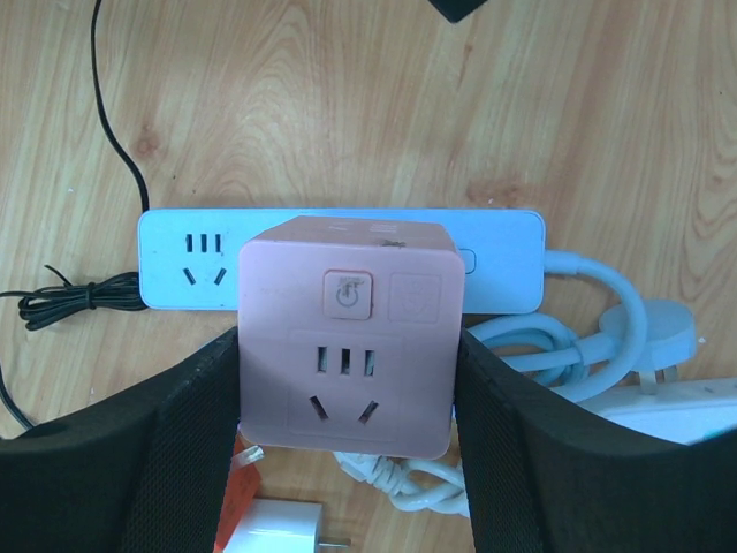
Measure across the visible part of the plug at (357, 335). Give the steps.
Real span ~ 5.7 cm
Opposite edges: (239, 326), (457, 343)
Apparent span = sqrt((457 - 239)**2 + (343 - 326)**2) = 219 px
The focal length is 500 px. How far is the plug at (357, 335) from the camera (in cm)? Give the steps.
Distance = focal length * real span / apparent span = 500 * 5.7 / 219 = 13.0 cm
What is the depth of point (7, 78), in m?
0.238
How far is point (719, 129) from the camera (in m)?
0.223
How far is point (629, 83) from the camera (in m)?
0.223
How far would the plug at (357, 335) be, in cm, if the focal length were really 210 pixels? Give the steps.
Distance = focal length * real span / apparent span = 210 * 5.7 / 219 = 5.5 cm
